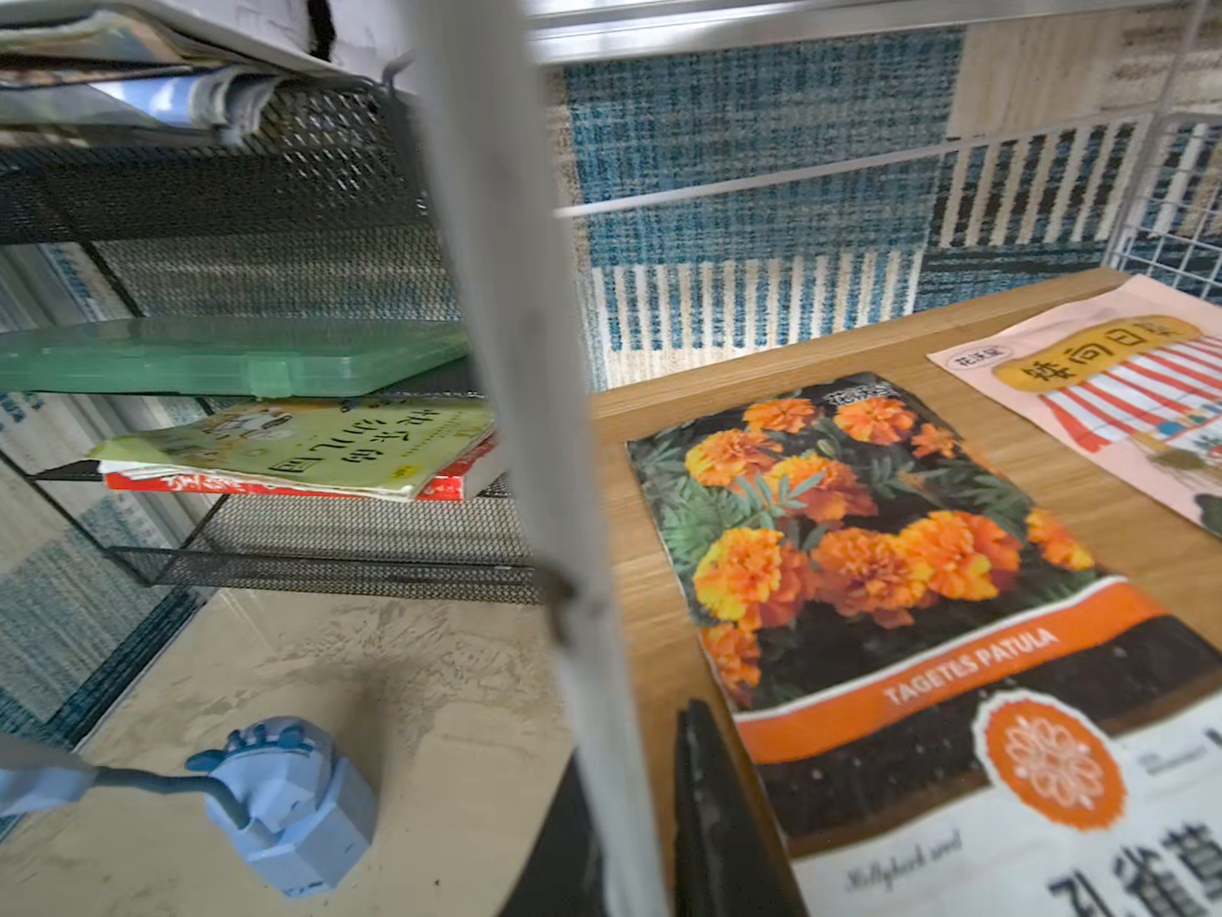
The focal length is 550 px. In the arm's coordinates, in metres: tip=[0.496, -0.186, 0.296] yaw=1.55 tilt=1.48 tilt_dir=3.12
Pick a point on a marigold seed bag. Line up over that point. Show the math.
Marigold seed bag: pixel (868, 553)
Where the gripper would land: (652, 728)
Error right in the picture ~ 0.057 m
Error up in the picture ~ 0.051 m
Picture right, in the arm's axes = (cos(yaw), sin(yaw)) = (cos(1.55), sin(1.55)) = (0.021, 1.000)
Picture up, in the arm's axes = (-sin(yaw), cos(yaw)) = (-1.000, 0.021)
Move = error right * picture right + error up * picture up = 0.057 * (0.021, 1.000) + 0.051 * (-1.000, 0.021) = (-0.050, 0.058) m
New position = tip + move = (0.496, -0.186) + (-0.050, 0.058) = (0.446, -0.128) m
Length of the move = sqrt((-0.050)**2 + 0.058**2) = 0.077 m
Lined up to begin with (within 0.02 m)? 0.077 >= 0.02, so no
